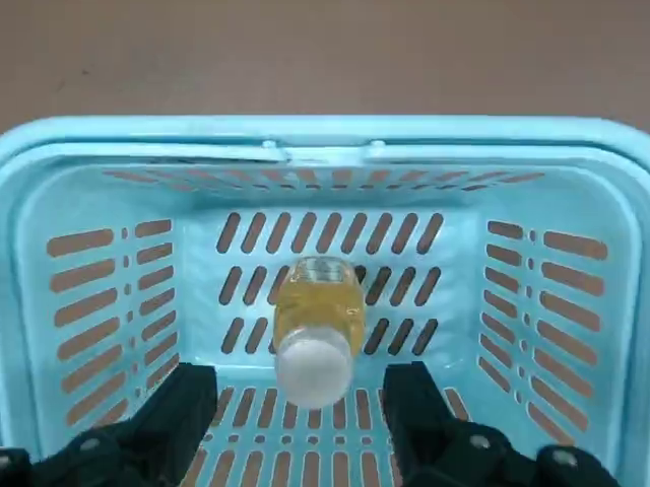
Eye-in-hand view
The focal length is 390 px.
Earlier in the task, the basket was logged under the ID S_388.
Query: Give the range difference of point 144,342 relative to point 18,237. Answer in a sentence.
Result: From the viewpoint, point 144,342 is farther than point 18,237 by approximately 11.1 cm.
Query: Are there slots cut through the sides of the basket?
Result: Yes, the sides of the basket have rows of slots.
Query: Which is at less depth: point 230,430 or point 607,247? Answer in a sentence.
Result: Of point 230,430 and point 607,247, the one in front from the camera's view is point 607,247.
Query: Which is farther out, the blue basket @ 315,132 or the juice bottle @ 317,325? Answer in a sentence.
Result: Of the blue basket @ 315,132 and the juice bottle @ 317,325, the one farther from the camera is the juice bottle.
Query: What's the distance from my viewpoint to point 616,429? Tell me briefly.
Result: The camera sees point 616,429 at a depth of 19.4 cm.
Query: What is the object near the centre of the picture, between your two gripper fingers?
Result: It is a bottle of yellowish liquid with a white cap.
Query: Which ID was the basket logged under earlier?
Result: The basket was logged under the ID S_388.
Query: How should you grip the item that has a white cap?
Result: Close the jaws gently around the middle of its body, so it isn't squeezed too hard or pulled by the cap.
